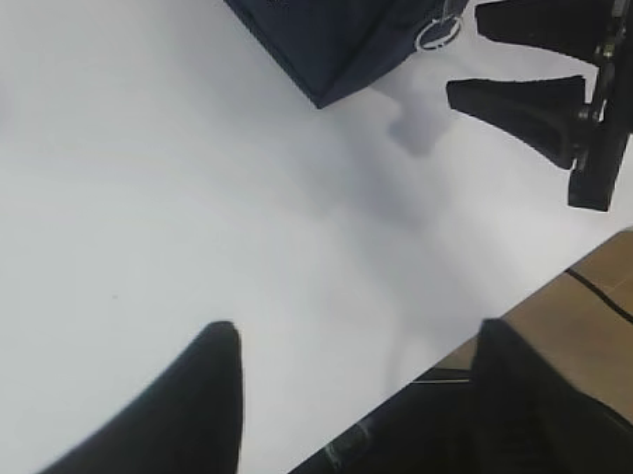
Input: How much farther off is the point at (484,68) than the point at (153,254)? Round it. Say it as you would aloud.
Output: Seven centimetres
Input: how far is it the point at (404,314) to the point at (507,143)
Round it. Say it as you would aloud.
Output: Fourteen centimetres
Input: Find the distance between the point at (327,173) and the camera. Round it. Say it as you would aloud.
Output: Forty-two centimetres
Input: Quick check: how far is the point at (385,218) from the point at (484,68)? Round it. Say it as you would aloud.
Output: Thirteen centimetres
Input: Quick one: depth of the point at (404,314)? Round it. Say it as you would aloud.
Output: Forty-one centimetres
